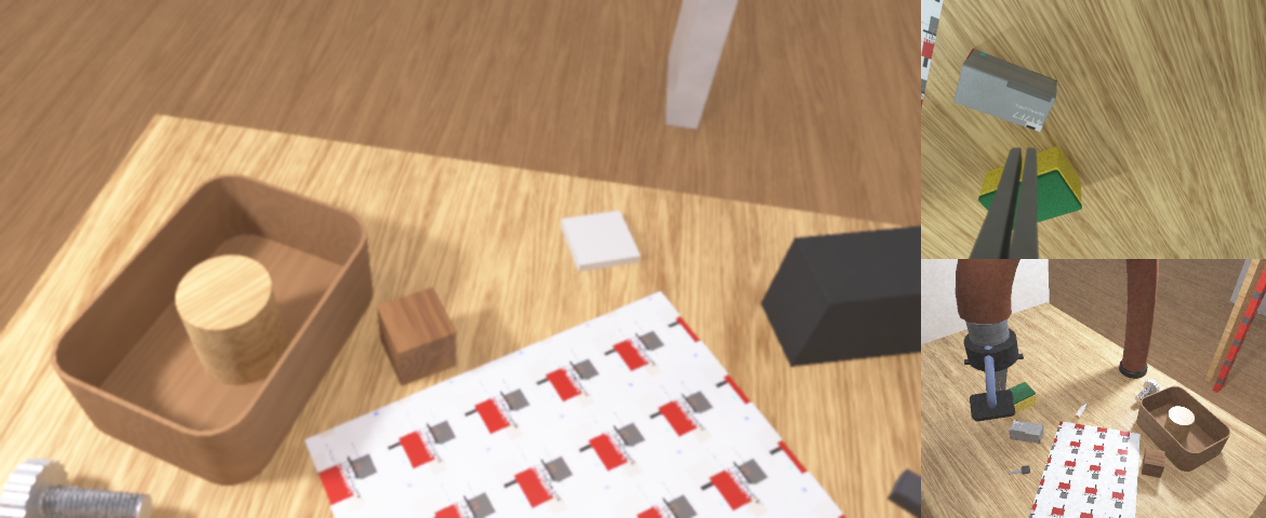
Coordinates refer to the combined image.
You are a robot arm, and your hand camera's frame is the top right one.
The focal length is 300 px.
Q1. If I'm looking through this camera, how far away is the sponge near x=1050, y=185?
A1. Looks like 28.6 centimetres.

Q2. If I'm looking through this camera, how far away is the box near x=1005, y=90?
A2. Looks like 23.1 centimetres.

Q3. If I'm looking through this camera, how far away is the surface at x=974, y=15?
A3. Looks like 22.6 centimetres.

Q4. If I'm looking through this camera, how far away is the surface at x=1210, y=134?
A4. Looks like 31.3 centimetres.

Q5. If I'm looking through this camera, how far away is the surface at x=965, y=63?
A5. Looks like 21.8 centimetres.

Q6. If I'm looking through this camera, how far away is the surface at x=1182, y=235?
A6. Looks like 41.4 centimetres.

